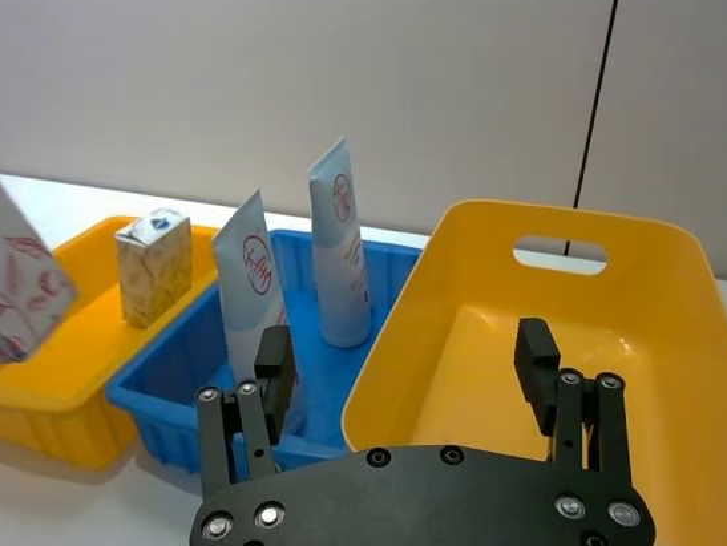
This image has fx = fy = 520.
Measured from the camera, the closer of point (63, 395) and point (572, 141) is point (63, 395).
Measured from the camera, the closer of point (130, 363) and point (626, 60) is point (130, 363).
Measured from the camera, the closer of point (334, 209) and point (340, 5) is point (334, 209).
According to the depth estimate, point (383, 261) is 18.7 in from the camera.
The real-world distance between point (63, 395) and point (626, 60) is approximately 23.0 in.
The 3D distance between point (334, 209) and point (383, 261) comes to 4.1 in.
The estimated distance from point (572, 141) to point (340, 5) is 11.2 in.
